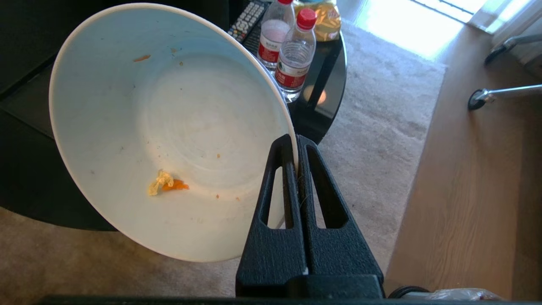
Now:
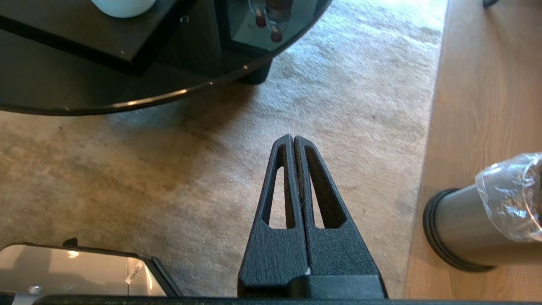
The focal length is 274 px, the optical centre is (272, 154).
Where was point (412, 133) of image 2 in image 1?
[385, 226]
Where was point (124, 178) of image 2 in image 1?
[118, 236]
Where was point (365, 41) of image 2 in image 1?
[357, 129]
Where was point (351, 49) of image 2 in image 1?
[344, 135]
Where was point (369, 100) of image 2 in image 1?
[351, 188]
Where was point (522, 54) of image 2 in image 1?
[495, 160]
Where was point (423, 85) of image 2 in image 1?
[403, 179]
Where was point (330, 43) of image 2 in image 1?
hidden
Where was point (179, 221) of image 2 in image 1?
[161, 285]
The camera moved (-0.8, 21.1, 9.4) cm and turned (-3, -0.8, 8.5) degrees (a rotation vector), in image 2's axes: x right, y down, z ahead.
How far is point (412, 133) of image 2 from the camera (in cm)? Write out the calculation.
Same point in image 1: (385, 226)
Lens distortion: small
Without the rotation = (385, 226) rotated by (3, 0.8, -8.5) degrees = (397, 194)
Disparity in y = 194 − 133 = 61 px
Pixels from centre = 194 − 154 = 40 px
Depth = (focal length × move down − pixels from centre × move ahead) ÷ disparity = (274 × 21.1 − 40 × 9.4) ÷ 61 = (5781.4 − 376) ÷ 61 = 5405.4 ÷ 61 = 88.6 cm
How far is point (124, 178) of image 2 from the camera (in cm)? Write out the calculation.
Same point in image 1: (118, 236)
Lens distortion: small
Without the rotation = (118, 236) rotated by (3, 0.8, -8.5) degrees = (138, 241)
Disparity in y = 241 − 178 = 63 px
Pixels from centre = 241 − 154 = 87 px
Depth = (focal length × move down − pixels from centre × move ahead) ÷ disparity = (274 × 21.1 − 87 × 9.4) ÷ 63 = (5781.4 − 817.8) ÷ 63 = 4963.6 ÷ 63 = 78.8 cm
